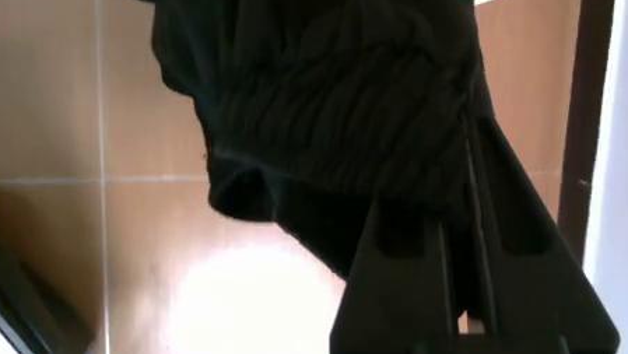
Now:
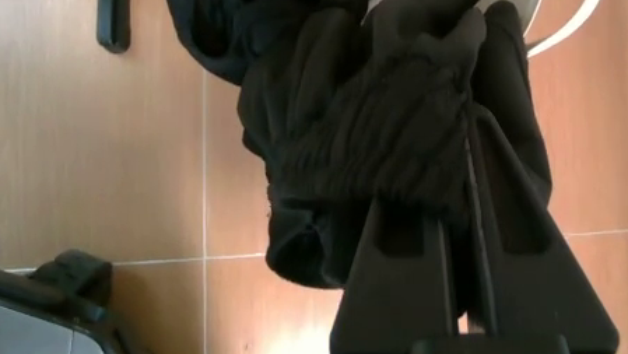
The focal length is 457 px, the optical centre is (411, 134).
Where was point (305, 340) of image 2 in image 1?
[217, 260]
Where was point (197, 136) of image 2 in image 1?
[90, 41]
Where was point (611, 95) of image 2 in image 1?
[550, 39]
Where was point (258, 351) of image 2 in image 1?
[164, 272]
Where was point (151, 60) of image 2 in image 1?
out of view
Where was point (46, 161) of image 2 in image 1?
out of view
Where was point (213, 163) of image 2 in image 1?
[110, 73]
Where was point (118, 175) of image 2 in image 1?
out of view
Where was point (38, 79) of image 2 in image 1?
out of view
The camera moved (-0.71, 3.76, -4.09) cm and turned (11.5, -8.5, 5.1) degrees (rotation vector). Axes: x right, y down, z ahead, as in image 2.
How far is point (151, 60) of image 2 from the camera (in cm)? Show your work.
Same point in image 1: out of view, so can't triangulate
Estimated depth ≈ 76.2 cm
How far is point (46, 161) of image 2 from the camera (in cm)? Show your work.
Same point in image 1: out of view, so can't triangulate
Estimated depth ≈ 72.2 cm
